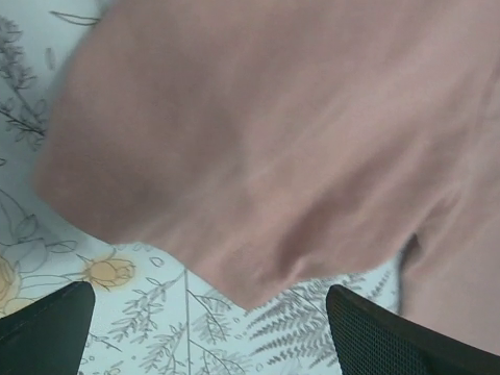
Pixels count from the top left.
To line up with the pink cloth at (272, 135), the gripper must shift right.
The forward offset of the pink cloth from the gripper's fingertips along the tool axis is 5.2 centimetres.
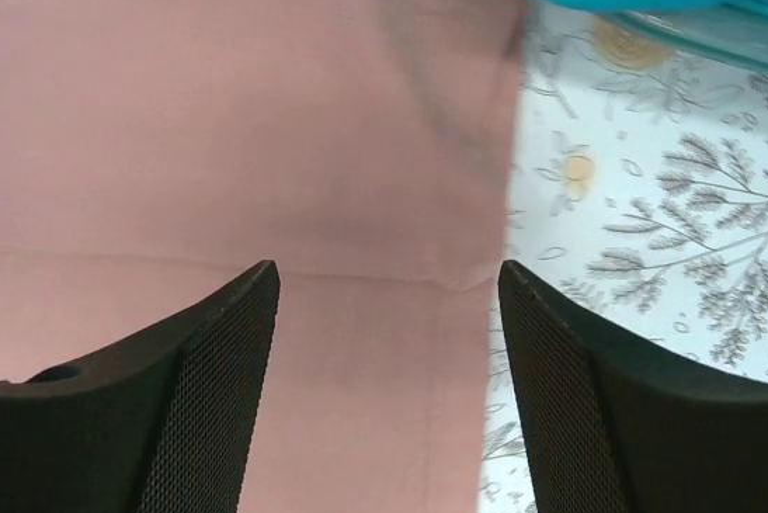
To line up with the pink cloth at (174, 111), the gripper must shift left.
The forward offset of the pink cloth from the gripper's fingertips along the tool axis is 9.9 centimetres.
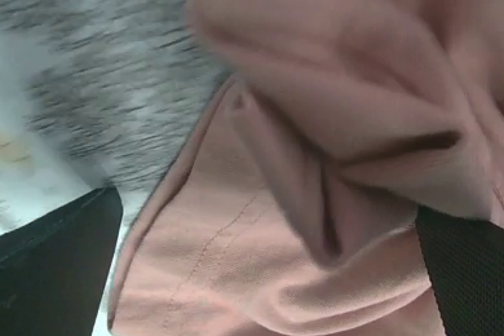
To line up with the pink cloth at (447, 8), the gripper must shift right.
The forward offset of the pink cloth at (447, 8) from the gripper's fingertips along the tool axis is 0.7 centimetres.
